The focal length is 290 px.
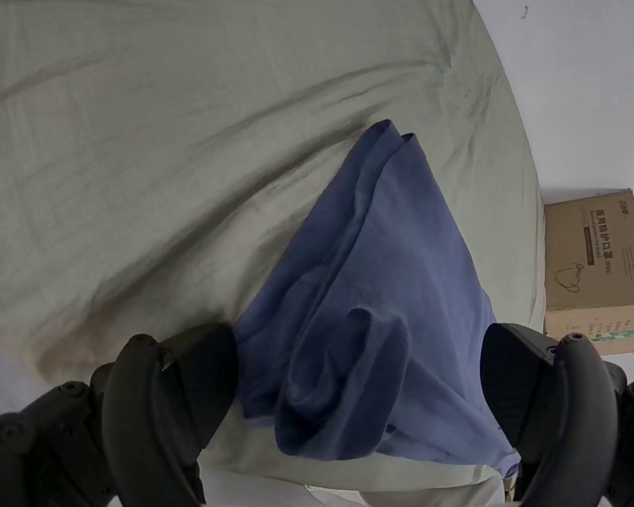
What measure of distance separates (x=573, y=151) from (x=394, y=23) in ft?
3.980

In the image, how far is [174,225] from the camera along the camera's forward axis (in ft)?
0.278

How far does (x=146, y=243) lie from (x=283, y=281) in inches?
2.08

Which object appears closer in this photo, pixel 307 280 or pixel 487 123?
pixel 307 280

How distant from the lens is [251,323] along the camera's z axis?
10.5 centimetres

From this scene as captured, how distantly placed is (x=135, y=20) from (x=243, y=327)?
0.120 meters

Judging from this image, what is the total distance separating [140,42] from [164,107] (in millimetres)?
28

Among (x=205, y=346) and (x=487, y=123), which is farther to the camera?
(x=487, y=123)

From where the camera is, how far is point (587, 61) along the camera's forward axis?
0.527 m

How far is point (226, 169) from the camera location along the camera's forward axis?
97mm

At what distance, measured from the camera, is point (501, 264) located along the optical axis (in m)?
0.361

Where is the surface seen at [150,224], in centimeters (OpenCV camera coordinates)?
(-5.1, -0.7, 7.9)

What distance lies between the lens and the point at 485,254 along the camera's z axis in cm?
30.1

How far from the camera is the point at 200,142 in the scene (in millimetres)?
91

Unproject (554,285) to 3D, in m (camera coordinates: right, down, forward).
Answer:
(0.920, 0.173, 0.881)

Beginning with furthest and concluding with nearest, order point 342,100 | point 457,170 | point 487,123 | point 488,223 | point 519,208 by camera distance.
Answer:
1. point 519,208
2. point 487,123
3. point 488,223
4. point 457,170
5. point 342,100

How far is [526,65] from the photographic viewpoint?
68.2 cm

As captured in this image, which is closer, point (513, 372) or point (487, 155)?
point (513, 372)

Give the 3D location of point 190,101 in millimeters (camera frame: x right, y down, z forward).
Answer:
(-47, -52, 87)

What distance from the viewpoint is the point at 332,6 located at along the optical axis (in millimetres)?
140

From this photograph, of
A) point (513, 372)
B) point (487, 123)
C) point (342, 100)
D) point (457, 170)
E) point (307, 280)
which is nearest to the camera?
point (513, 372)

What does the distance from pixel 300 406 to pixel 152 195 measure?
0.085 m

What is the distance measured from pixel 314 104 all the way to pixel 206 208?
0.251 feet
